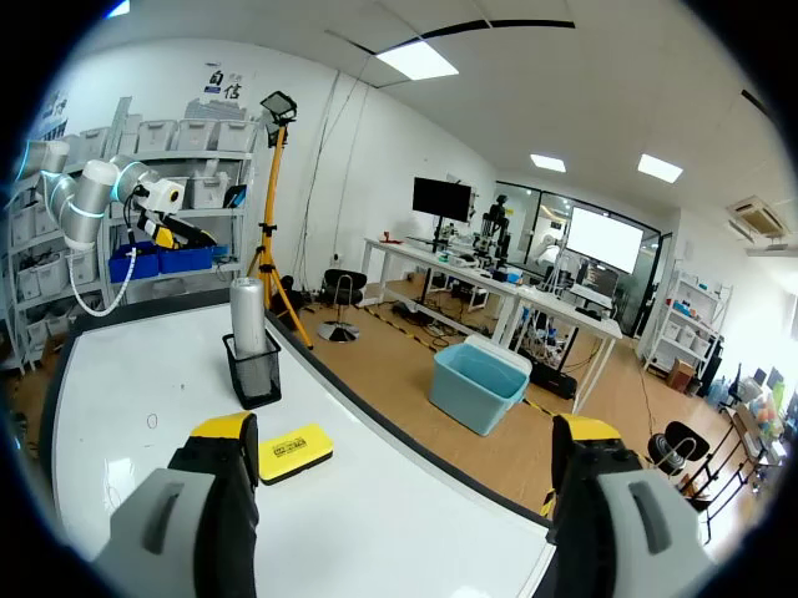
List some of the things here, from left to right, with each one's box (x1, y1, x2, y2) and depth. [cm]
- white storage bin: [191, 176, 229, 208]; 131.1 cm
- white storage bin: [217, 120, 256, 152]; 125.7 cm
- black mesh pen holder: [222, 330, 282, 410]; 32.6 cm
- yellow tripod: [247, 123, 313, 349]; 175.0 cm
- yellow whiteboard eraser: [258, 424, 333, 485]; 25.2 cm
- black computer monitor: [413, 177, 471, 222]; 232.3 cm
- light blue plastic bin: [430, 344, 529, 436]; 133.1 cm
- white projection screen: [566, 207, 642, 273]; 155.9 cm

